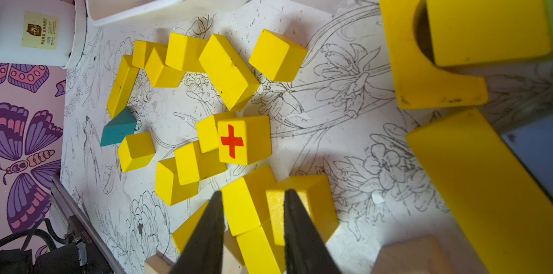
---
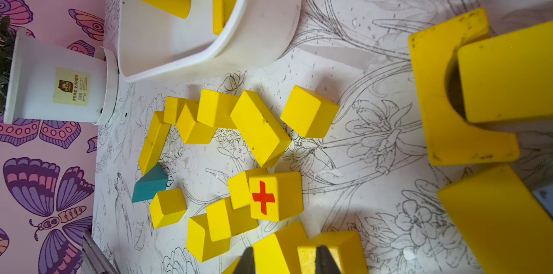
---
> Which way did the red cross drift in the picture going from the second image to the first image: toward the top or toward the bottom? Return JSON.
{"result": "toward the top"}
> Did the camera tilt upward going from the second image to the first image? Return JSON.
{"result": "no"}
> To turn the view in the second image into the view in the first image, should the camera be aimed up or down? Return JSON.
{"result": "down"}
